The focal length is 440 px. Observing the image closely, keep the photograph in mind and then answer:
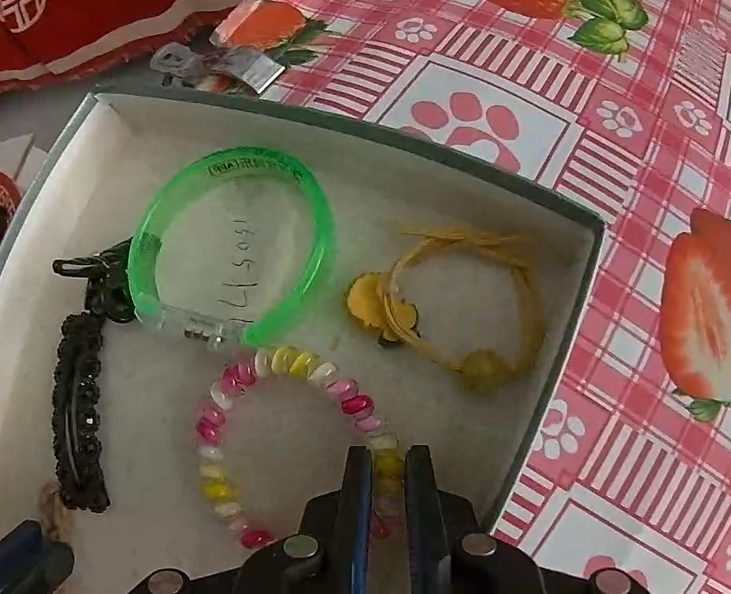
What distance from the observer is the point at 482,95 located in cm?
16.0

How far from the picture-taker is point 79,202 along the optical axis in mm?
173

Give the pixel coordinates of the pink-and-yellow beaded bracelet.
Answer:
(282, 428)

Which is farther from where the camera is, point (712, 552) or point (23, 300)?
point (23, 300)

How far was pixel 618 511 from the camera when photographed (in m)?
0.112

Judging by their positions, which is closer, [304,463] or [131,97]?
[304,463]

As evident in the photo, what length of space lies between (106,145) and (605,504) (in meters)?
0.251

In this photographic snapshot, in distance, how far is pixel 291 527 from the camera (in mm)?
122

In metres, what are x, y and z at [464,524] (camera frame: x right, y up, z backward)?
(0.020, -0.045, -0.077)

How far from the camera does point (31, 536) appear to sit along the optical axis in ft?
0.406

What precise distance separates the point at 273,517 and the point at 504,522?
7.4cm

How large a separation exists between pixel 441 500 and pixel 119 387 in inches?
5.00

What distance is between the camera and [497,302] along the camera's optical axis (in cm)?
13.2

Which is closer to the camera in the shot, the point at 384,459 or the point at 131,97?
the point at 384,459

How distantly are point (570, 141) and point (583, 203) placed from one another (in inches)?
1.08

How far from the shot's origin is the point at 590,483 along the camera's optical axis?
0.384ft

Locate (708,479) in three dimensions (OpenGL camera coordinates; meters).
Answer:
(0.119, -0.059, -0.108)

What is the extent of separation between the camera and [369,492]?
0.090m
